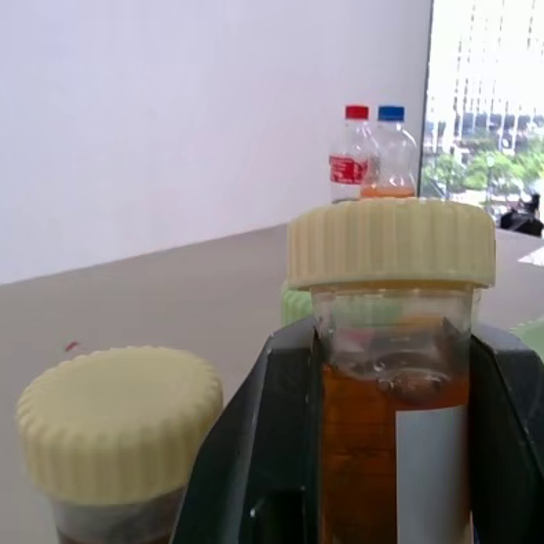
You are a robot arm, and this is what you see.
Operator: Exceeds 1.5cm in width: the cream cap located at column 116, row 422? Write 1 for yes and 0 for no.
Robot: 1
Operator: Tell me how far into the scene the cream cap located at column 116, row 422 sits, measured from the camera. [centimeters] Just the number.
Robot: 8.6
